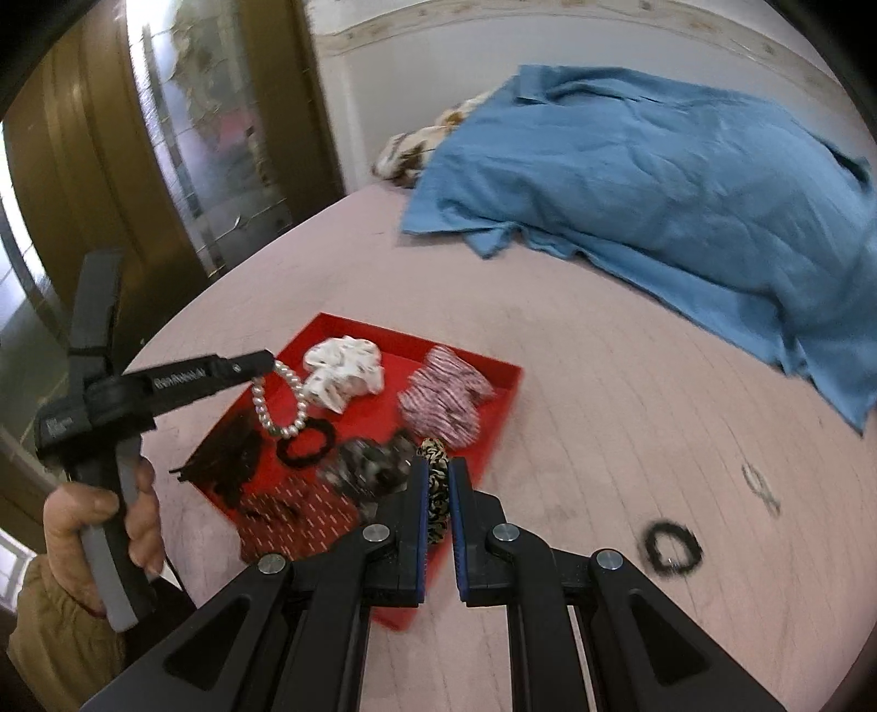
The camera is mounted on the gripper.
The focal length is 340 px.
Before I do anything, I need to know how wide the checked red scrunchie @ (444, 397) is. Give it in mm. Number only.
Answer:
72
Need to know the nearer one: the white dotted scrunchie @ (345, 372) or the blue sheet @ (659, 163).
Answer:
white dotted scrunchie
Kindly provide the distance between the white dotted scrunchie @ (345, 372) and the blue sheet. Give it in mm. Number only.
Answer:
510
